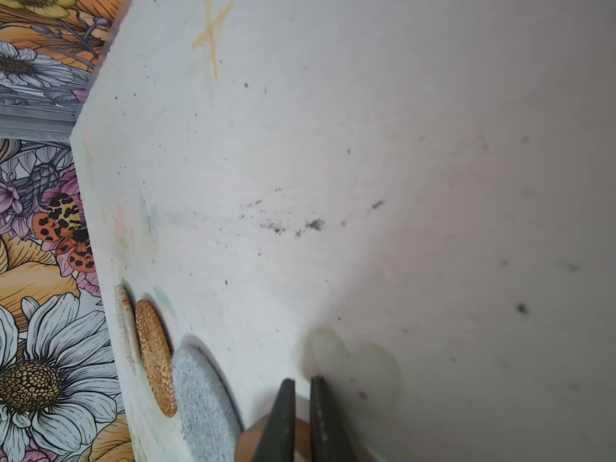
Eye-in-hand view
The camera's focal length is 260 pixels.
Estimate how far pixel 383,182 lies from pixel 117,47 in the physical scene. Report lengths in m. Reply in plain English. The 3D distance between pixel 117,47 and pixel 383,182 comes to 0.237 m.
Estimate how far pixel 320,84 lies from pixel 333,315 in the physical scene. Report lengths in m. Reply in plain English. The 3D distance between pixel 333,315 and pixel 320,84 comes to 0.066 m.
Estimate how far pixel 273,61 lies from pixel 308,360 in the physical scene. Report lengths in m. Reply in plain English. The 3D distance between pixel 308,360 and pixel 273,61 comes to 0.099 m.
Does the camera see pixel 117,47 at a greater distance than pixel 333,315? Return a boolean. True
